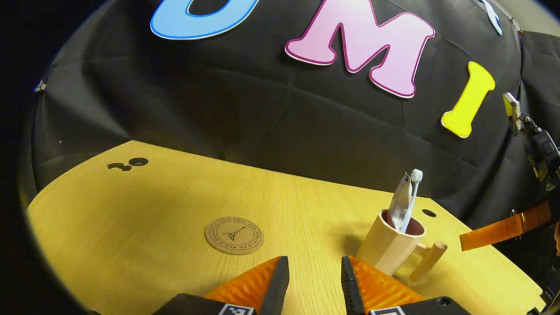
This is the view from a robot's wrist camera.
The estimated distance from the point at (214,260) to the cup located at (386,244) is 9.1 inches.
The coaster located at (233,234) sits 11.1 inches from the camera.
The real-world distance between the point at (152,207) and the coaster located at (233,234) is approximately 6.1 inches.
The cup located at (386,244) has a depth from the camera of 8.6 inches.
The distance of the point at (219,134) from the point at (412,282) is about 21.8 inches.
